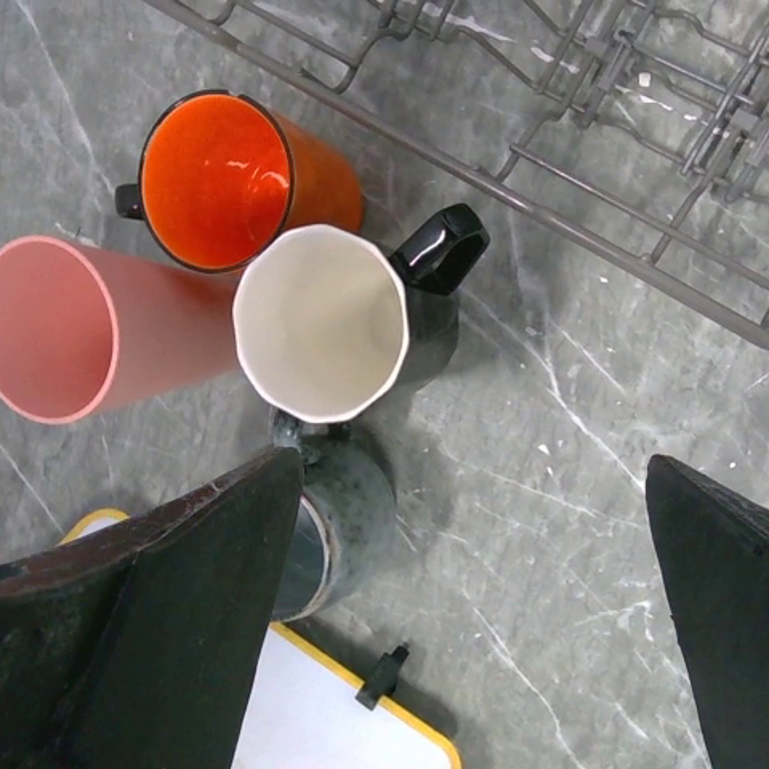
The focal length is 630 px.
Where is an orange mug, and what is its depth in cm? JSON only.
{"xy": [231, 175], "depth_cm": 35.8}
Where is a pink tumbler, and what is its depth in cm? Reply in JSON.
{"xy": [85, 329], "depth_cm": 34.0}
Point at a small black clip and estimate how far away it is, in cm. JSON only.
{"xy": [380, 681], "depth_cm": 37.2}
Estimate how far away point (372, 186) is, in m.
0.372
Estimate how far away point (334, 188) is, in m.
0.334
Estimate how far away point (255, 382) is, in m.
0.276
